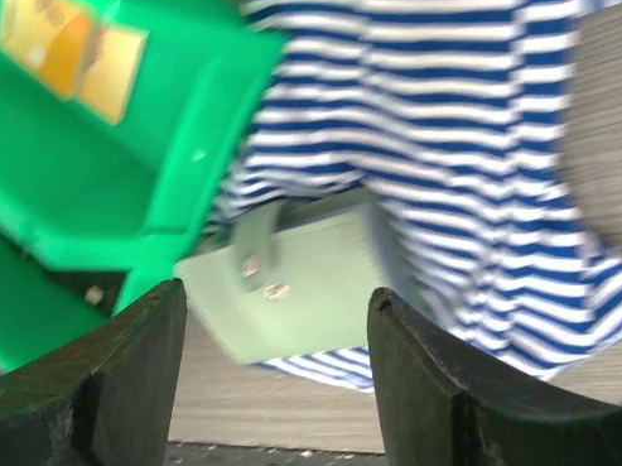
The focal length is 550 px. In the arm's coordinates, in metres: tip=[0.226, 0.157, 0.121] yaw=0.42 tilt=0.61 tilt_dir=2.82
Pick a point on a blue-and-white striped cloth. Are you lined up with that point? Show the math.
Blue-and-white striped cloth: pixel (427, 9)
Spot straight below the gripper: (383, 181)
Error right in the image ≈ 0.013 m
Error up in the image ≈ 0.068 m
Image right, in the arm's axes = (cos(yaw), sin(yaw)) = (cos(0.42), sin(0.42)) = (0.913, 0.408)
Image up, in the arm's axes = (-sin(yaw), cos(yaw)) = (-0.408, 0.913)
Move = error right × image right + error up × image up = 0.013 × (0.913, 0.408) + 0.068 × (-0.408, 0.913) = (-0.016, 0.067) m
Goal = tip + move = (0.226, 0.157) + (-0.016, 0.067) = (0.210, 0.224) m
Length of the move = √((-0.016)² + 0.067²) = 0.069 m
Lined up (within 0.02 m)? 0.069 ≥ 0.02, so no
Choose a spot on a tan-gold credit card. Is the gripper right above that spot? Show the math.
Tan-gold credit card: pixel (44, 23)
Spot straight below the gripper: (383, 181)
Error right in the image ≈ -0.181 m
Error up in the image ≈ 0.053 m
Image right, in the arm's axes = (cos(yaw), sin(yaw)) = (cos(0.42), sin(0.42)) = (0.913, 0.408)
Image up, in the arm's axes = (-sin(yaw), cos(yaw)) = (-0.408, 0.913)
Move = error right × image right + error up × image up = -0.181 × (0.913, 0.408) + 0.053 × (-0.408, 0.913) = (-0.187, -0.025) m
Goal = tip + move = (0.226, 0.157) + (-0.187, -0.025) = (0.039, 0.132) m
Length of the move = √((-0.187)² + (-0.025)²) = 0.189 m
Lined up (within 0.02 m)? 0.189 ≥ 0.02, so no
